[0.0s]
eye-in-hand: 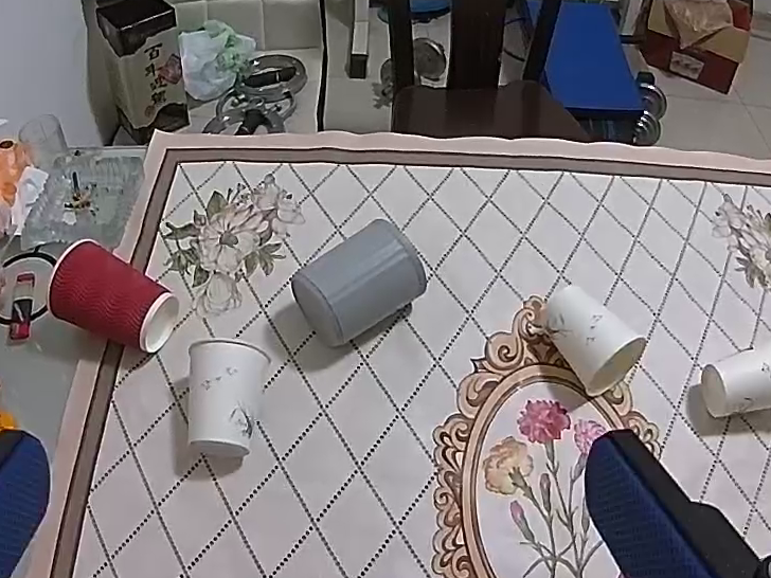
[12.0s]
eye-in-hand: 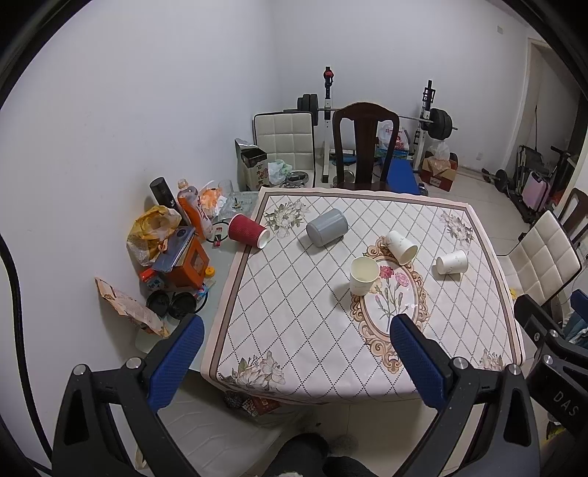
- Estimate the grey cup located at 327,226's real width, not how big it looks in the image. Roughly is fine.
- 12 centimetres.
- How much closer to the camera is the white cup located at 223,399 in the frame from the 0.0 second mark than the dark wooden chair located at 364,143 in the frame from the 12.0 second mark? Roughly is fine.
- 72 centimetres.
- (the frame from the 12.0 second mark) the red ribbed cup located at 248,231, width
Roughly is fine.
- 7 centimetres.
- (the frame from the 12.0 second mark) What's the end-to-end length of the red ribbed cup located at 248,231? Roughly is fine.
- 13 centimetres.
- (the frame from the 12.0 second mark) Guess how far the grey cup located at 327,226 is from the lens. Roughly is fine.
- 63 centimetres.
